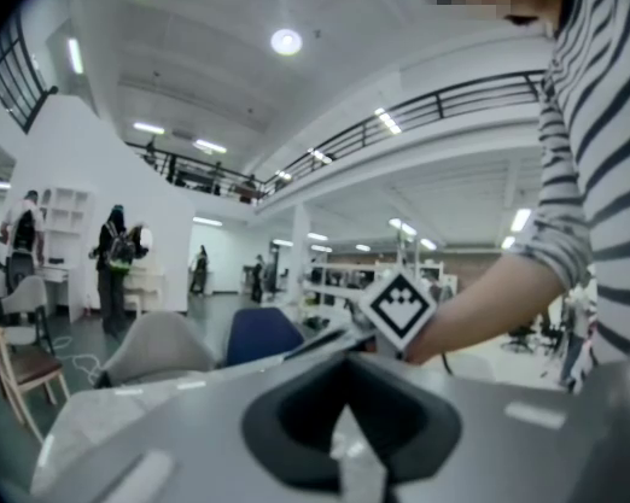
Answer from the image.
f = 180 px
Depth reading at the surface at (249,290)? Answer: 5.7 m from the camera.
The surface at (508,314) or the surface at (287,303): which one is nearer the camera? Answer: The surface at (508,314).
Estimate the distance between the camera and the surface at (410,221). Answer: It's about 3.7 m away.
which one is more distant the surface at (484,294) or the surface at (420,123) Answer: I think the surface at (420,123).
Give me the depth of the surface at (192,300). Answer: 4.0 m or so.
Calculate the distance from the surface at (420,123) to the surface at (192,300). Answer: Around 5.8 m, point to point.
